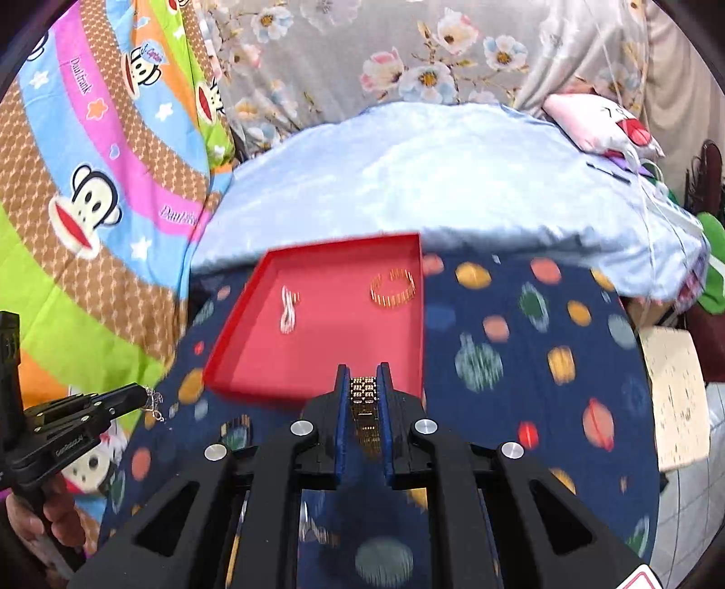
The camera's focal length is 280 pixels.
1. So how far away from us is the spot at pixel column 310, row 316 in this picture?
Approximately 0.373 metres
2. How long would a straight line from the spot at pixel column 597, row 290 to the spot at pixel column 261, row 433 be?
Approximately 0.469 metres
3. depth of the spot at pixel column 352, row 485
Approximately 0.217 metres
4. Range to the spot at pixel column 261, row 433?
Approximately 0.269 metres
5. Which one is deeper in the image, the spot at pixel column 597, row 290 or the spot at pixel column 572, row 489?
The spot at pixel column 597, row 290
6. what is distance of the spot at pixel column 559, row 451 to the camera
Approximately 0.187 metres
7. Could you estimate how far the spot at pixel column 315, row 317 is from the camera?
Approximately 0.370 metres
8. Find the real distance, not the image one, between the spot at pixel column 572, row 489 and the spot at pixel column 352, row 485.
Approximately 0.205 metres
